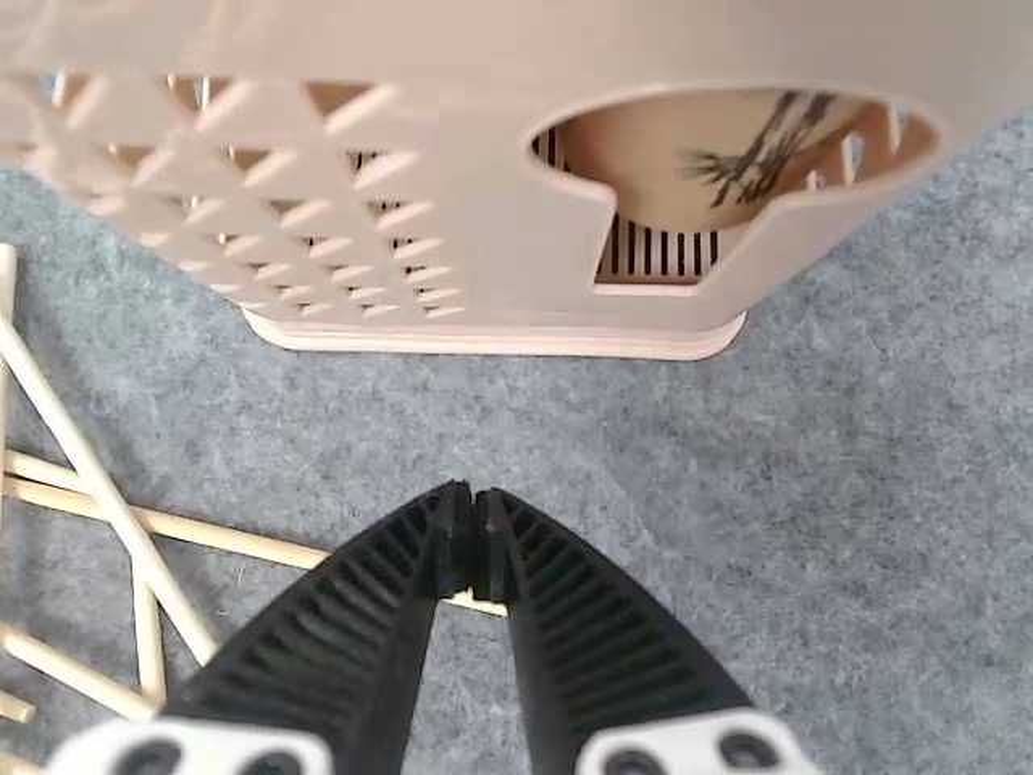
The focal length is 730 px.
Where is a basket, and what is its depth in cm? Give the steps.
Position in the image: (485, 194)
Edges: (41, 180), (915, 180)
Span in pixels = 915 - 41 = 874 px
Physical span: about 12.4 cm
Depth = focal length * physical span / span in pixels = 730 * 12.4 / 874 = 10.4 cm
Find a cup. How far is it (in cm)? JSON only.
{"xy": [725, 155], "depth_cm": 10.2}
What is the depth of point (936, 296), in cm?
20.8
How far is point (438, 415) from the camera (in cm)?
20.4
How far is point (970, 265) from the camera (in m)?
0.210
